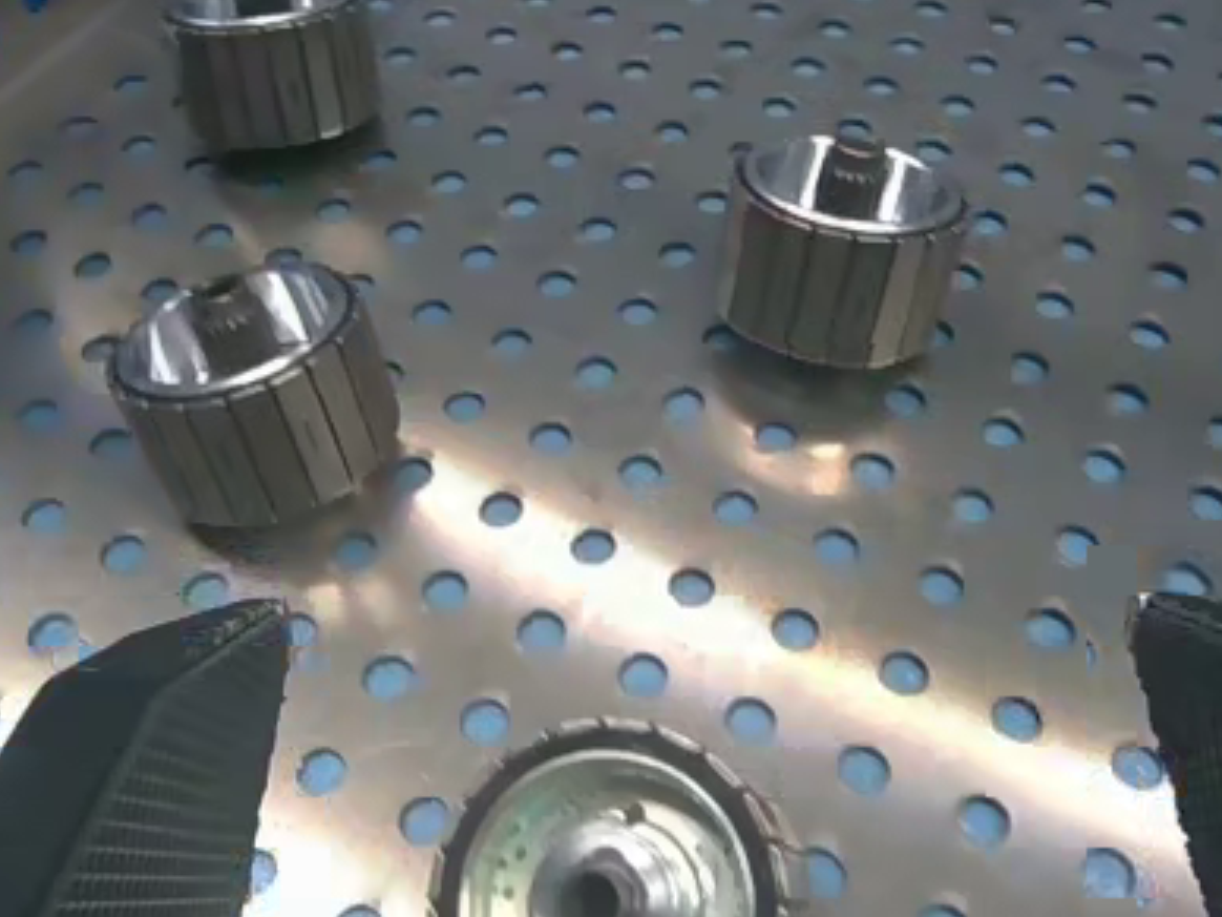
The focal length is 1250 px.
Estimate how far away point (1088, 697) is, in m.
0.171
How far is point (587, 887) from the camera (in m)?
0.133
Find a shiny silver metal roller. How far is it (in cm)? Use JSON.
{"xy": [278, 70], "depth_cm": 22.9}
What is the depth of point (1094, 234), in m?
0.225
